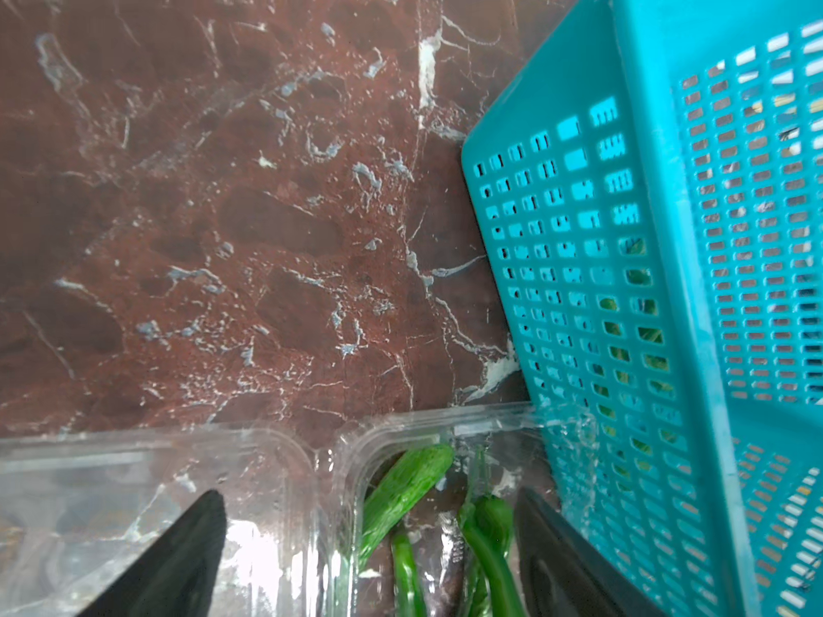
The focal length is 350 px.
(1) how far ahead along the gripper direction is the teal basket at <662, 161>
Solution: 36 millimetres
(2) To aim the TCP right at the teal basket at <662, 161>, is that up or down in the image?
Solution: up
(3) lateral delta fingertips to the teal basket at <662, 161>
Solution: 78 millimetres to the right
